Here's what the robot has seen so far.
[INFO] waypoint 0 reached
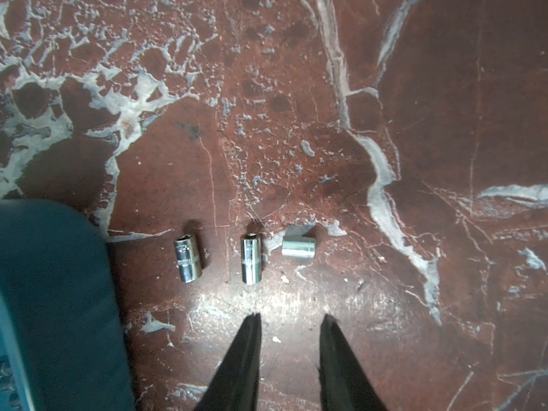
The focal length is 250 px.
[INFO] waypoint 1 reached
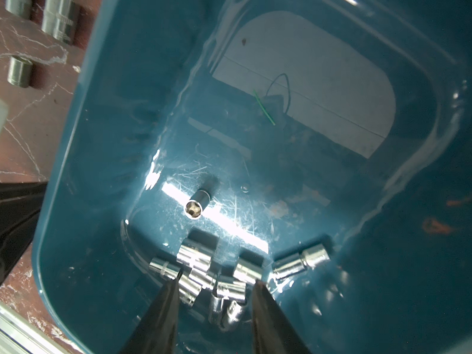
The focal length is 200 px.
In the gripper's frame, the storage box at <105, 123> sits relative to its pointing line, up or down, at 65 millimeters up.
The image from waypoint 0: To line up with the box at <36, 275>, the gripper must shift left.
